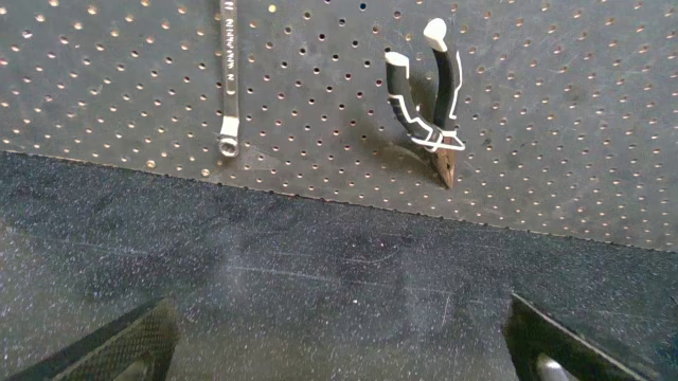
**What is the distance that the fingertips are from the pegboard at (x=573, y=126)?**
~311 millimetres

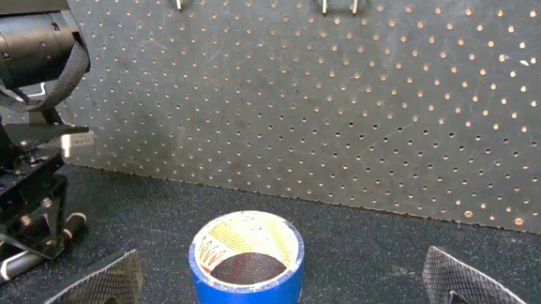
**What is the distance that the fingertips are from the tape at (x=248, y=267)?**
~209 millimetres

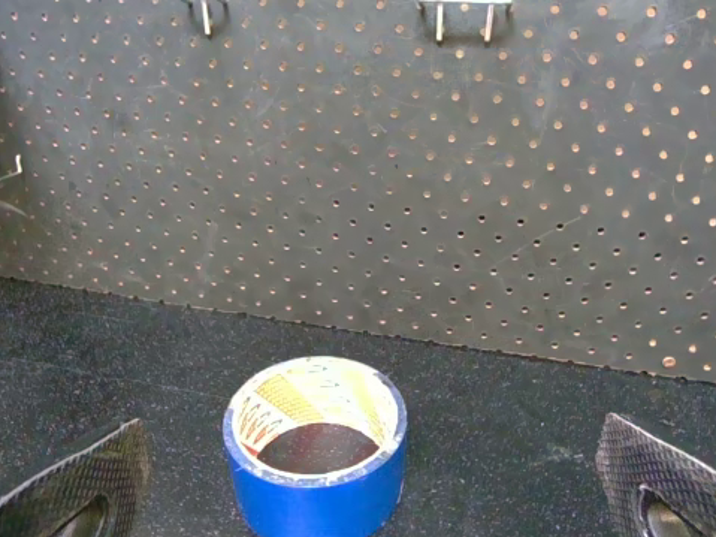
**What is the distance that the fingertips are from the tape roll at (x=314, y=446)?**
~208 millimetres

